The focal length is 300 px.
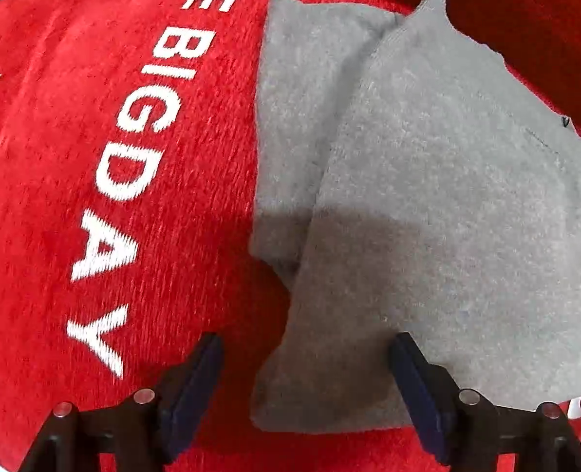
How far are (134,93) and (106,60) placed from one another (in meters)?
0.04

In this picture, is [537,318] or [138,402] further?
[537,318]

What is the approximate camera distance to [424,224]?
0.13m

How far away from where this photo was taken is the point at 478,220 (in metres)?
0.13

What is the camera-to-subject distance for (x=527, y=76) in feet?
0.53

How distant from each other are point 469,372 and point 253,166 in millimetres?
147

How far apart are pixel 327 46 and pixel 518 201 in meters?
0.14

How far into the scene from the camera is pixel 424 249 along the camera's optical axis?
126mm

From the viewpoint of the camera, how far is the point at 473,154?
13.9 centimetres

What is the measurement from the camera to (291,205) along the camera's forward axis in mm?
122

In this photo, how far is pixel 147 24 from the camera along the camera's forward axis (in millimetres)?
136

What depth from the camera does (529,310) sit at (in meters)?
0.13

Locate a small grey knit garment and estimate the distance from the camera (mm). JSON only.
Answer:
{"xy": [449, 198], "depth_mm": 133}

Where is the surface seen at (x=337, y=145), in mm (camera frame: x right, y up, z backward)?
(20, 40, -128)

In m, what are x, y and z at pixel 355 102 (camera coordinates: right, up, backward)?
(0.031, 0.065, -0.133)

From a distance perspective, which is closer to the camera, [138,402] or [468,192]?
[138,402]

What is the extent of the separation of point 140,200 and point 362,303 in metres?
0.11
